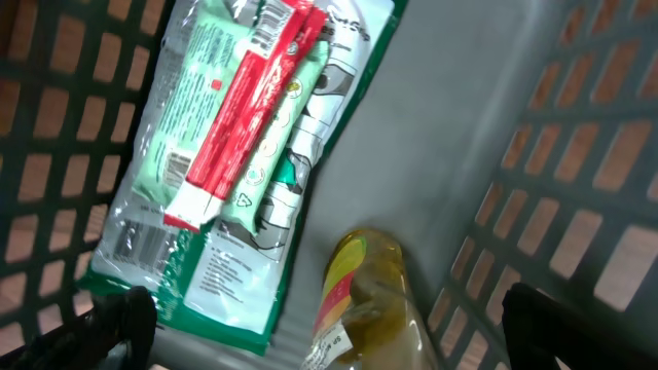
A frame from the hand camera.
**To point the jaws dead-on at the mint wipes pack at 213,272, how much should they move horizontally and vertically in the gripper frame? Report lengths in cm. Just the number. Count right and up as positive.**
-8.3, -8.6

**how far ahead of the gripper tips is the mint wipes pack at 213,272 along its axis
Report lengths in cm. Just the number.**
11.3

